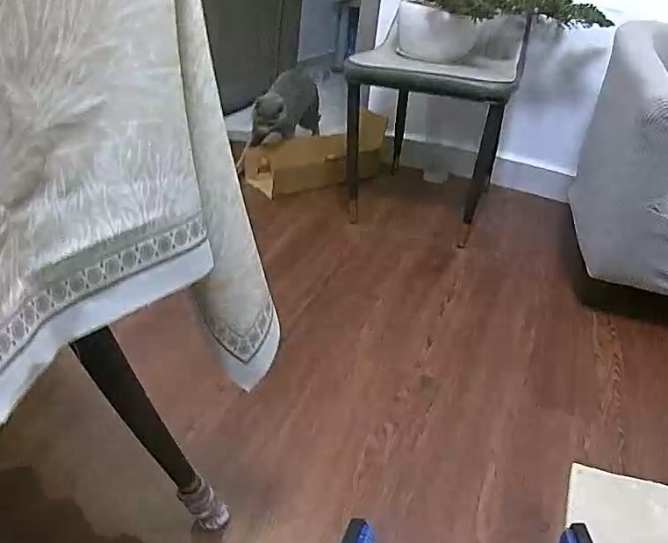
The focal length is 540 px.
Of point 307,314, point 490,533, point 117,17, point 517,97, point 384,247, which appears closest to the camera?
point 117,17

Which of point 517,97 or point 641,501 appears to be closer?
point 641,501

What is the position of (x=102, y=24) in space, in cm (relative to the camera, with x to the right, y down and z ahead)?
(-15.2, -16.1, 29.4)

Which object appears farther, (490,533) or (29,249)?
(490,533)

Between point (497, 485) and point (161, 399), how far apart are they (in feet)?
1.949

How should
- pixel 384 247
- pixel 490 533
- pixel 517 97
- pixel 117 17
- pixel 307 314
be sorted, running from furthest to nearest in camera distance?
pixel 517 97 > pixel 384 247 > pixel 307 314 > pixel 490 533 > pixel 117 17

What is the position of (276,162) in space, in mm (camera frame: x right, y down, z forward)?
(-190, -345, 1676)

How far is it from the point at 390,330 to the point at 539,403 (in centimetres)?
32.8

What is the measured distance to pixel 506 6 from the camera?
4.030ft

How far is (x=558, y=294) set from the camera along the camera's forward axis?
1.184 metres

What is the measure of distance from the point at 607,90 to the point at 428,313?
2.207 ft

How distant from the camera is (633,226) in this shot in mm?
959

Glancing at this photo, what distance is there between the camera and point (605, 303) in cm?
116.3

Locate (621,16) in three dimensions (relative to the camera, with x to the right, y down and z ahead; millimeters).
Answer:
(761, -805, 1307)

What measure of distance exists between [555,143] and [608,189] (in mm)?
640

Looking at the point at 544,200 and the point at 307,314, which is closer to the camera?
the point at 307,314

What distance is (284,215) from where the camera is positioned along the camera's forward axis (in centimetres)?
150.0

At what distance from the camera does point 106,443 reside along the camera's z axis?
830 mm

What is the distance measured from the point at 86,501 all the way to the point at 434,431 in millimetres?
585

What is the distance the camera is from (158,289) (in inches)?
15.32

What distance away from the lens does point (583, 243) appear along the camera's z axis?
1.130 meters

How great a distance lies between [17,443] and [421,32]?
4.056ft

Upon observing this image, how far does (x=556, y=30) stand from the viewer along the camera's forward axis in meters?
1.423
